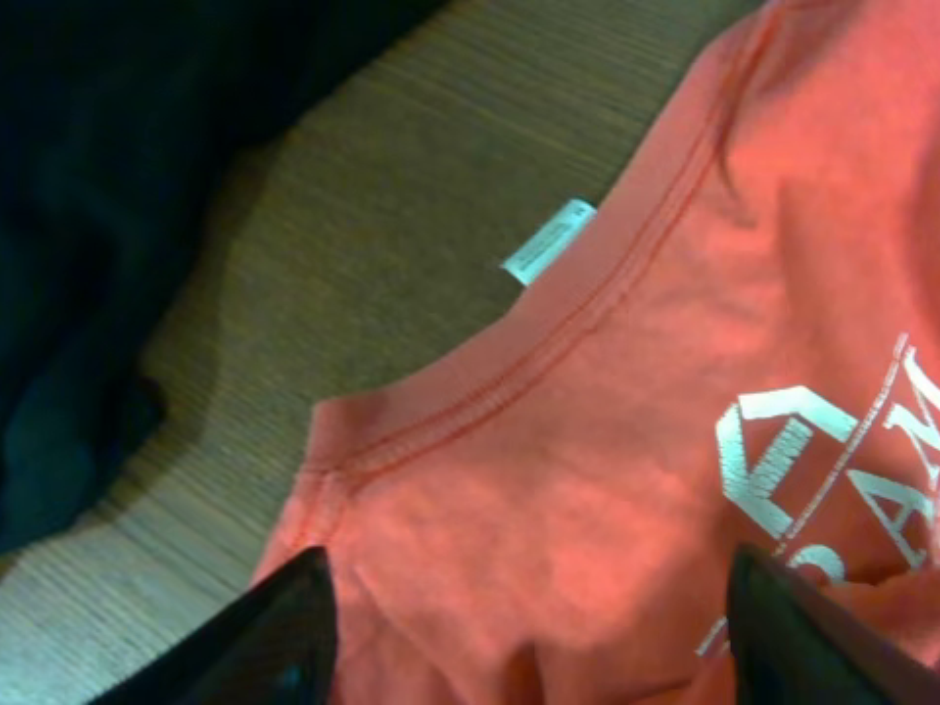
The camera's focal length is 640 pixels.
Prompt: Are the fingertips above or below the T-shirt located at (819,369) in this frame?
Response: In the frame, the fingertips are below the T-shirt located at (819,369).

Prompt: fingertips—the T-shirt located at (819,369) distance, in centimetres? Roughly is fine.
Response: 11 centimetres.

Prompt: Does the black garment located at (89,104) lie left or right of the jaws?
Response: Should be left.

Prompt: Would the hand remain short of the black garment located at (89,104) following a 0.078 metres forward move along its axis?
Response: yes

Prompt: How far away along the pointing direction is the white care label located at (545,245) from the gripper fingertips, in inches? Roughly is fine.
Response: About 5 inches along the axis.

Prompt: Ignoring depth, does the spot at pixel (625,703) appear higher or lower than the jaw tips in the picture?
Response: In the picture, the spot at pixel (625,703) appears lower than the jaw tips.

